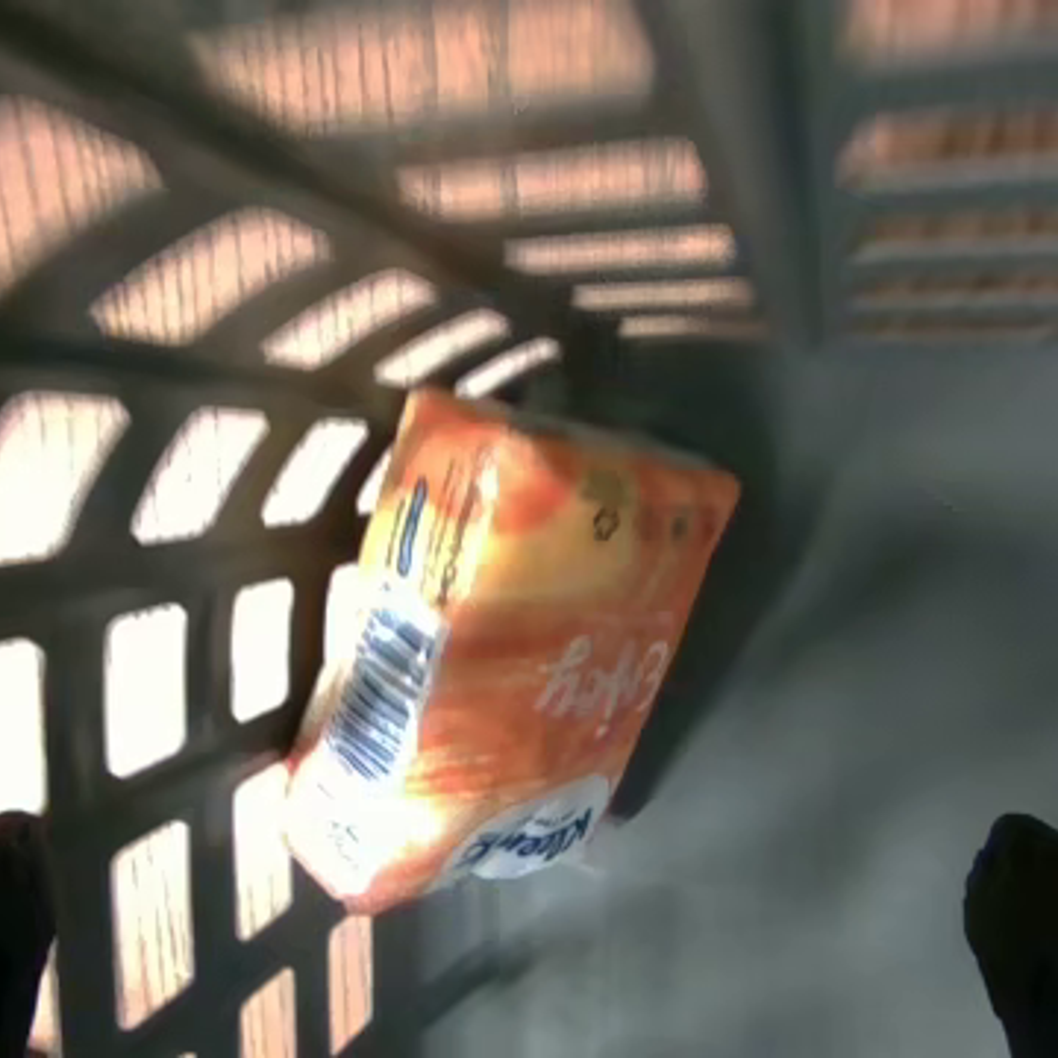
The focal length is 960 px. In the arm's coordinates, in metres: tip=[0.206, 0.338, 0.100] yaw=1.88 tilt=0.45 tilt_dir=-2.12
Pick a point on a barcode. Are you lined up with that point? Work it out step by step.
Barcode: at (398, 648)
Where the gripper would land: (597, 723)
Error right in the picture ≈ -0.025 m
Error up in the picture ≈ 0.013 m
Picture right, in the arm's axes = (cos(yaw), sin(yaw)) = (cos(1.88), sin(1.88)) = (-0.304, 0.953)
Picture up, in the arm's axes = (-sin(yaw), cos(yaw)) = (-0.953, -0.304)
Move = error right · picture right + error up · picture up = -0.025 · (-0.304, 0.953) + 0.013 · (-0.953, -0.304) = (-0.005, -0.028) m
New position = tip + move = (0.206, 0.338) + (-0.005, -0.028) = (0.201, 0.310) m
Distance to move = √((-0.005)² + (-0.028)²) = 0.028 m
Lined up (within 0.02 m)? 0.028 ≥ 0.02, so no
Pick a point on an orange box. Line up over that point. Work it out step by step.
Orange box: at (548, 524)
Where the gripper would land: (597, 723)
Error right in the picture ≈ -0.005 m
Error up in the picture ≈ 0.031 m
Picture right, in the arm's axes = (cos(yaw), sin(yaw)) = (cos(1.88), sin(1.88)) = (-0.304, 0.953)
Picture up, in the arm's axes = (-sin(yaw), cos(yaw)) = (-0.953, -0.304)
Move = error right · picture right + error up · picture up = -0.005 · (-0.304, 0.953) + 0.031 · (-0.953, -0.304) = (-0.028, -0.014) m
New position = tip + move = (0.206, 0.338) + (-0.028, -0.014) = (0.178, 0.324) m
Distance to move = √((-0.028)² + (-0.014)²) = 0.031 m
Lined up before moving (within 0.02 m)? 0.031 ≥ 0.02, so no
